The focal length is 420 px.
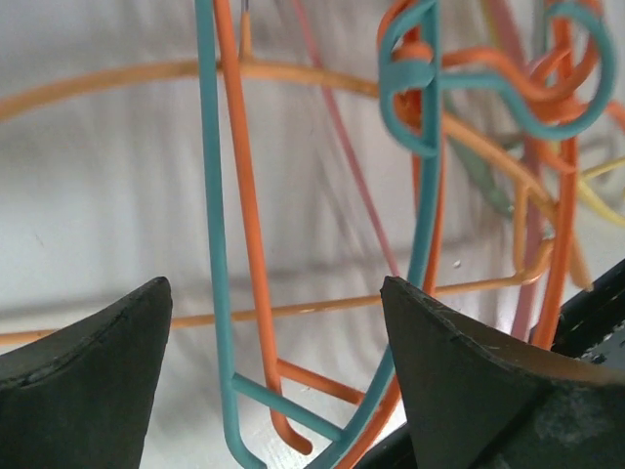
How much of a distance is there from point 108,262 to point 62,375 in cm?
12.6

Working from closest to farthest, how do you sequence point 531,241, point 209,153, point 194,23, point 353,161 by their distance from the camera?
point 209,153, point 194,23, point 353,161, point 531,241

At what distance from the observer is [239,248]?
0.21m

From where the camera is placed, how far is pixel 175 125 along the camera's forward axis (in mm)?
192

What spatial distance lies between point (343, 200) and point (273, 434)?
132mm

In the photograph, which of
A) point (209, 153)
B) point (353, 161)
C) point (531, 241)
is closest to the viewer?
point (209, 153)

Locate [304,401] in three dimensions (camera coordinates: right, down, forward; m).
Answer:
(-0.005, 0.092, 0.231)

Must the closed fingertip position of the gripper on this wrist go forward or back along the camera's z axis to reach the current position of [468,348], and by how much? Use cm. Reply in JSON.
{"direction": "back", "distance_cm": 6.3}

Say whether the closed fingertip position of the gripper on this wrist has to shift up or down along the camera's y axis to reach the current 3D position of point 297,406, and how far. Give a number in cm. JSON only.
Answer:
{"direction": "down", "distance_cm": 5.6}

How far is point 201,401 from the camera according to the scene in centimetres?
20.8

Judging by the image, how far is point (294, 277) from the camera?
222 millimetres

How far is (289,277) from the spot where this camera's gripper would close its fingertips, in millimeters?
73

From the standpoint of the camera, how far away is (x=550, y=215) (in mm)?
245

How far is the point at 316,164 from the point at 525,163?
5.00 inches

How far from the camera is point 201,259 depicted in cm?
20.3

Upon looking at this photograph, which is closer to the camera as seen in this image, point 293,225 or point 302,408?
point 302,408

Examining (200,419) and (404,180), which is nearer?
(200,419)

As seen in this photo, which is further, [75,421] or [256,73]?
[256,73]

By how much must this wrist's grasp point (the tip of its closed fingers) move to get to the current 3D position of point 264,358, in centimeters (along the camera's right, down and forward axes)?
(-0.9, 3.6, 3.4)

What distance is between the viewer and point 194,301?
20.3 centimetres

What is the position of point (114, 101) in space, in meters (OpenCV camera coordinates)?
(-0.089, -0.060, 0.182)

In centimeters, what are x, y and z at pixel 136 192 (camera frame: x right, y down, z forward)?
(-8.2, -1.9, 18.8)

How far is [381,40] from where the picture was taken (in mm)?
175

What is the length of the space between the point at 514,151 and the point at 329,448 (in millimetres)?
206

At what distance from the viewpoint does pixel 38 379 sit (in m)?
0.07

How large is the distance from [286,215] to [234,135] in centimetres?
5.8

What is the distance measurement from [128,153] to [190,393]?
12.1cm
